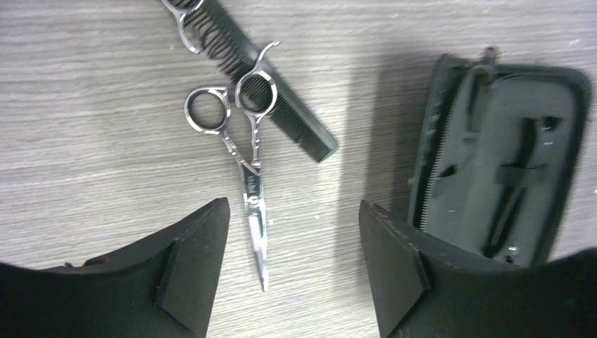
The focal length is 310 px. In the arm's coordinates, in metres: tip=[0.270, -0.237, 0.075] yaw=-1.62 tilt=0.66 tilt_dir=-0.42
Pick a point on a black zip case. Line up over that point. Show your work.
Black zip case: pixel (506, 114)
Spot straight below the gripper: (267, 173)
Offset right in the image ≈ 0.186 m
Offset up in the image ≈ 0.038 m
Image right, in the arm's axes = (cos(yaw), sin(yaw)) = (cos(-1.62), sin(-1.62)) = (-0.049, -0.999)
Image up, in the arm's axes = (-sin(yaw), cos(yaw)) = (0.999, -0.049)
Move = offset right × image right + offset up × image up = 0.186 × (-0.049, -0.999) + 0.038 × (0.999, -0.049) = (0.029, -0.188) m
New position = tip + move = (0.270, -0.237) + (0.029, -0.188) = (0.299, -0.425) m
Distance to move = √(0.029² + (-0.188)²) = 0.190 m
Already lined up (within 0.02 m)? 0.190 ≥ 0.02, so no
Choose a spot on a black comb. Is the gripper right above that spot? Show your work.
Black comb: pixel (227, 46)
Spot straight below the gripper: (267, 173)
Offset right in the image ≈ -0.024 m
Offset up in the image ≈ 0.080 m
Image right, in the arm's axes = (cos(yaw), sin(yaw)) = (cos(-1.62), sin(-1.62)) = (-0.049, -0.999)
Image up, in the arm's axes = (-sin(yaw), cos(yaw)) = (0.999, -0.049)
Move = offset right × image right + offset up × image up = -0.024 × (-0.049, -0.999) + 0.080 × (0.999, -0.049) = (0.081, 0.020) m
New position = tip + move = (0.270, -0.237) + (0.081, 0.020) = (0.351, -0.217) m
Distance to move = √(0.081² + 0.020²) = 0.083 m
Lined up (within 0.02 m)? 0.083 ≥ 0.02, so no
